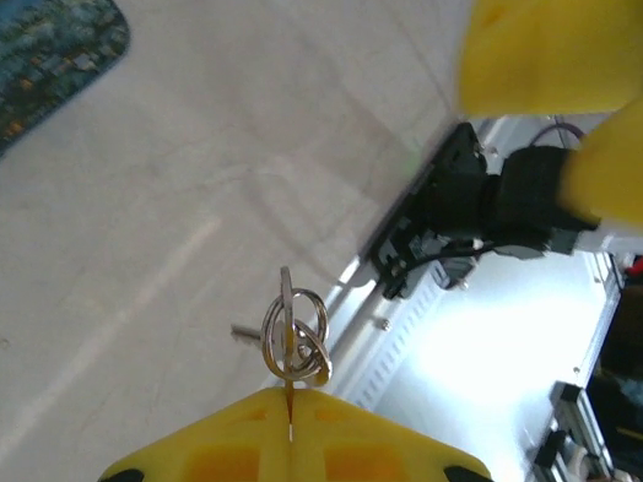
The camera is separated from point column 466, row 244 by 48 centimeters.
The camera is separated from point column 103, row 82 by 27 centimeters.
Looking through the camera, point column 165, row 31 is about 29 centimeters away.
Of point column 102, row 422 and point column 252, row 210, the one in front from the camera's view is point column 102, row 422.
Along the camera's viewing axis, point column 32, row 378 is 25 centimeters out.
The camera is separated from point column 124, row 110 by 28 centimeters.
